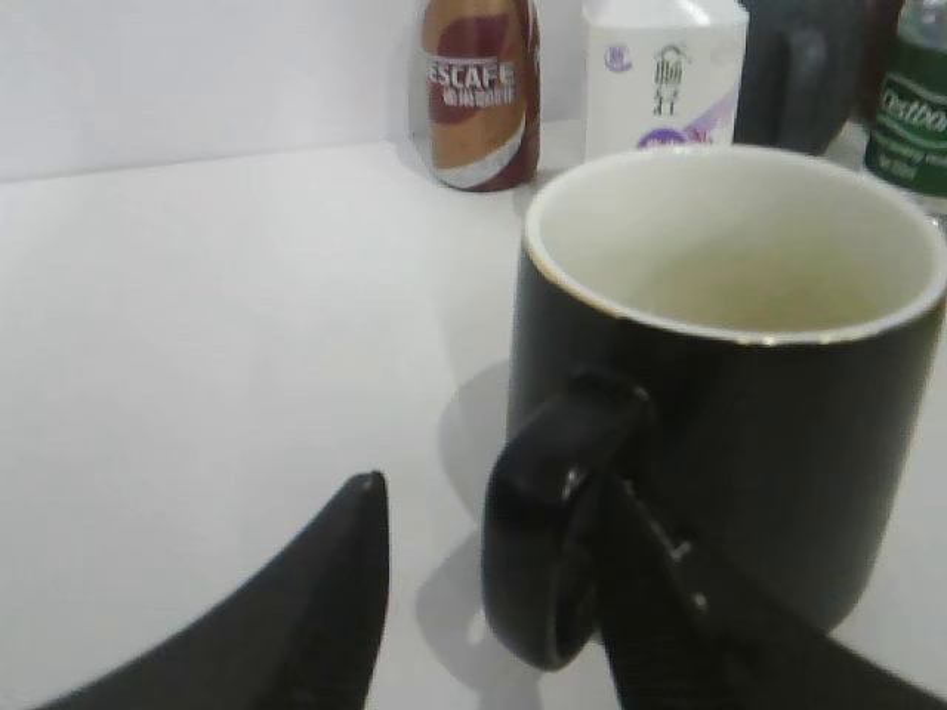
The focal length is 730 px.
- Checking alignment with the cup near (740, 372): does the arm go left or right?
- Right
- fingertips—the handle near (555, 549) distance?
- 14 mm
